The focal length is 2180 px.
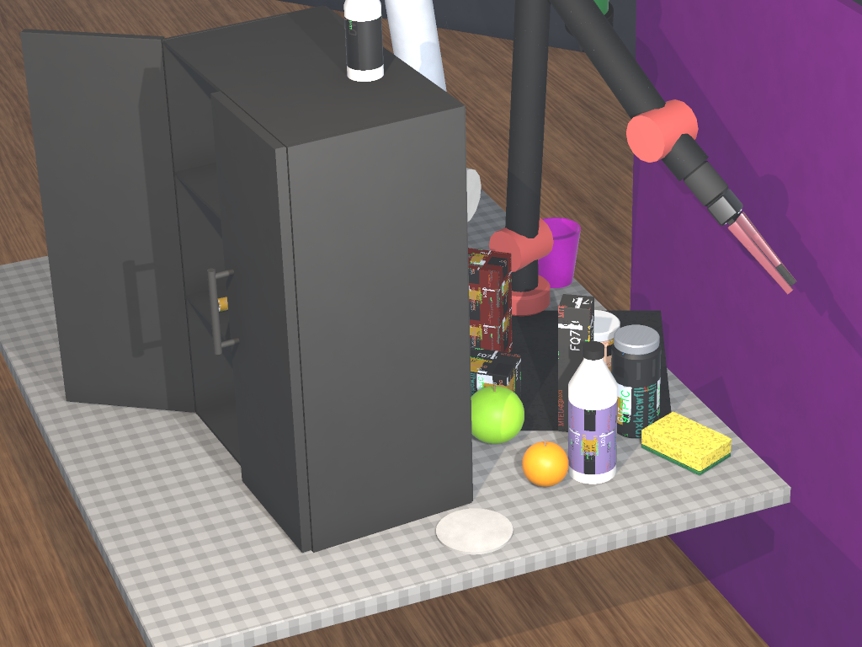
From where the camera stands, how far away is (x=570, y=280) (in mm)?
3502

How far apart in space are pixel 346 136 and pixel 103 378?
2.456 feet

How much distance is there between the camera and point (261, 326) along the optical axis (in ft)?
9.14

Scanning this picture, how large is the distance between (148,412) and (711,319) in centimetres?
114.8

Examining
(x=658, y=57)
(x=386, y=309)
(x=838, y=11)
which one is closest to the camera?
(x=386, y=309)

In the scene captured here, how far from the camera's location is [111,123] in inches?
117.30

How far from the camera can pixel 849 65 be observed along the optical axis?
3264mm

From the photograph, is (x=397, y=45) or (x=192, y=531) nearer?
(x=192, y=531)

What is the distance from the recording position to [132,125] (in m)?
2.97

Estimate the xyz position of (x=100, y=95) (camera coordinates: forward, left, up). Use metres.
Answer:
(2.962, 0.450, 0.310)

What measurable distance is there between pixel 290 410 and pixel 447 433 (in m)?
0.24

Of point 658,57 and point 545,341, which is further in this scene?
point 658,57

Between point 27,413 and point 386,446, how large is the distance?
2.04 m

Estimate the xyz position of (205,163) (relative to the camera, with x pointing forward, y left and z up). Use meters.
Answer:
(3.011, 0.312, 0.222)

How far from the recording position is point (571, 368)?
120.43 inches

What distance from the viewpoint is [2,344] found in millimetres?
3384

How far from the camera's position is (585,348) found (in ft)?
9.59
